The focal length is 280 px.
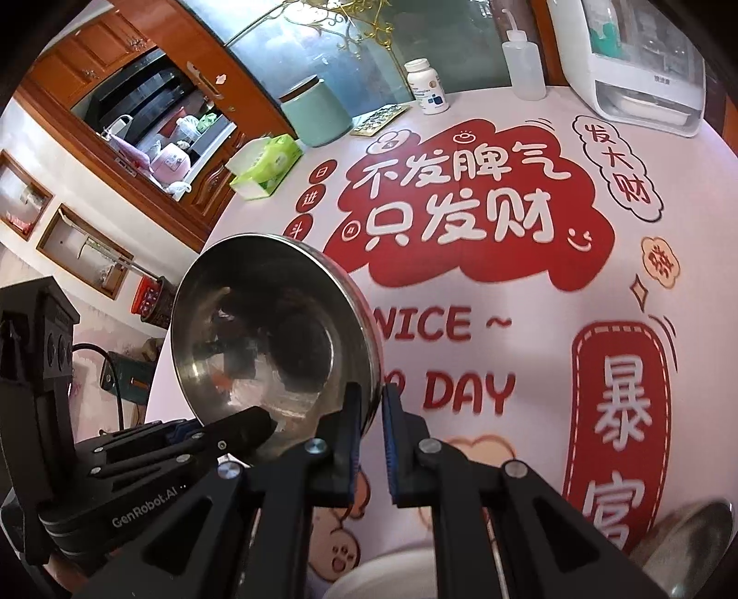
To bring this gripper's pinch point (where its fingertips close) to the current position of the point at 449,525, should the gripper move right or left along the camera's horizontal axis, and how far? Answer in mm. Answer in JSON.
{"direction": "right", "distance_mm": 16}

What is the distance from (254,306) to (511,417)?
19.1 centimetres

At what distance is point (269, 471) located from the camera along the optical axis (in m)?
0.071

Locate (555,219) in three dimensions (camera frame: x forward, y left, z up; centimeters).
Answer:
(22.0, -18.0, 9.5)

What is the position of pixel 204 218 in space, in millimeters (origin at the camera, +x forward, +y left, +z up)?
(1177, 832, 499)

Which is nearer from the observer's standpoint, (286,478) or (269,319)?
(286,478)

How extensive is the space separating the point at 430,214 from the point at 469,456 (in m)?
0.240

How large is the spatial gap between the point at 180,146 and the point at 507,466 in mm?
1743

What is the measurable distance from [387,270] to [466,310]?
3.63 inches

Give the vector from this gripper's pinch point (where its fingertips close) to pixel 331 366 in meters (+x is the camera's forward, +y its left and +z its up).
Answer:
(0.030, 0.023, 0.008)

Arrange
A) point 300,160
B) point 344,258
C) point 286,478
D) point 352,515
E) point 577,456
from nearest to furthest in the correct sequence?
1. point 286,478
2. point 577,456
3. point 352,515
4. point 344,258
5. point 300,160

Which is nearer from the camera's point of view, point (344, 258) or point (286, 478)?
point (286, 478)

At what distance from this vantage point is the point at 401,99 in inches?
18.02

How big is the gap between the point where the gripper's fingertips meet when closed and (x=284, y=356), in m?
0.069

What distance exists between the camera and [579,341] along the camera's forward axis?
173 mm

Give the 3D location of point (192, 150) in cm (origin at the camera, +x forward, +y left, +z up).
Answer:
(110.2, 96.5, 90.3)

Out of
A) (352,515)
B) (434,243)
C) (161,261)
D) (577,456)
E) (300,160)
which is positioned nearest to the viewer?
(577,456)

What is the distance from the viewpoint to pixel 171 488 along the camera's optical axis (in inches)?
2.67

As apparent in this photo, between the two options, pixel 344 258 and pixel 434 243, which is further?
pixel 344 258

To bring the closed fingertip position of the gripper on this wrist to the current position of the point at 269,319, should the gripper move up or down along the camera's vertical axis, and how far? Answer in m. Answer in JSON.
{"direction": "up", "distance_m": 0.035}

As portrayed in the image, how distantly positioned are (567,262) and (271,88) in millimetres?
682

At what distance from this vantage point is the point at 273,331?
170mm

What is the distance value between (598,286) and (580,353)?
62mm

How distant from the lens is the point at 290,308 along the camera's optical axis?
0.541 ft

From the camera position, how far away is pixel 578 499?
126mm

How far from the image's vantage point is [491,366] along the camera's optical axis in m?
0.200

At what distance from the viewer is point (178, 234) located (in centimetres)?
105.2
